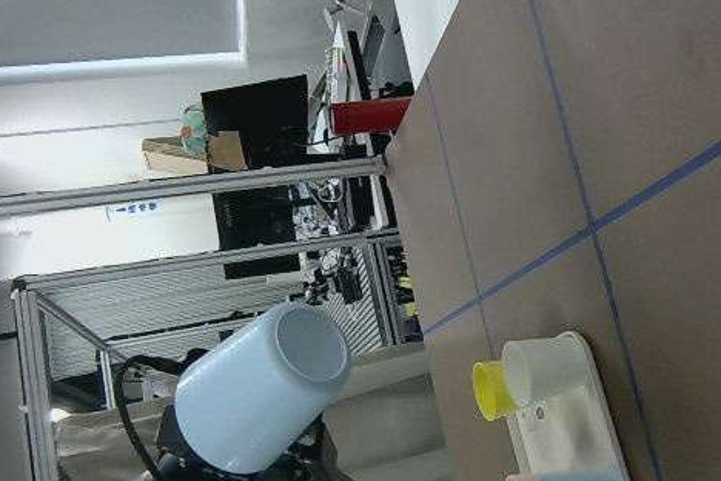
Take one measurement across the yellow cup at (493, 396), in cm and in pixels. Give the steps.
Physical span ≈ 7.3 cm
Edge pixels: (481, 362), (501, 416)
Apparent span = √((501 − 481)² + (416 − 362)²) = 58 px
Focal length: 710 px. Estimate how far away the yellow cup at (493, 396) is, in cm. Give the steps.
Distance = focal length × physical span ÷ apparent span = 710 × 7.3 ÷ 58 = 89.4 cm
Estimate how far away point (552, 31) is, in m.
0.777
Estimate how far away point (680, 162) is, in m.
0.607
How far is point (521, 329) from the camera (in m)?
0.994
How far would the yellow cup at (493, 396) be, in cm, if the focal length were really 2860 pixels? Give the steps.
Distance = focal length × physical span ÷ apparent span = 2860 × 7.3 ÷ 58 = 360.0 cm
